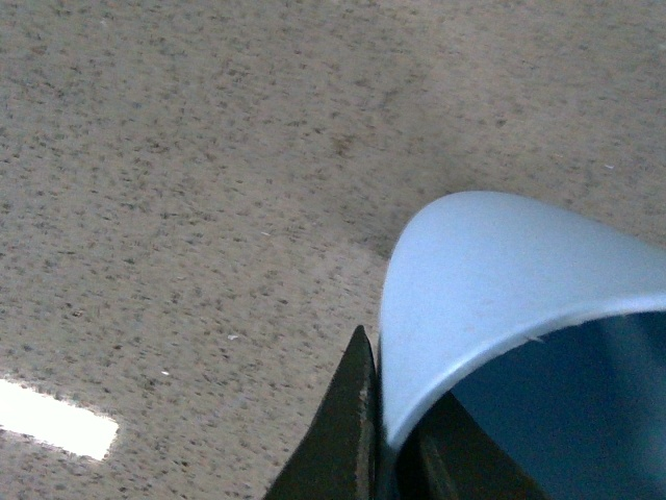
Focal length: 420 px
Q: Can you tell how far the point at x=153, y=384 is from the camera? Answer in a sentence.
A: The point at x=153, y=384 lies at roughly 17.8cm from the camera.
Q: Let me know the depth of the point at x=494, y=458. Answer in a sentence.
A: Looking through the camera, the point at x=494, y=458 is about 6.1cm away.
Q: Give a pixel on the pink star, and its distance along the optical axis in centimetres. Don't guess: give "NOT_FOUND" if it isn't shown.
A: NOT_FOUND
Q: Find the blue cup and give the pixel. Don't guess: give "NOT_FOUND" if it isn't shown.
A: x=489, y=302
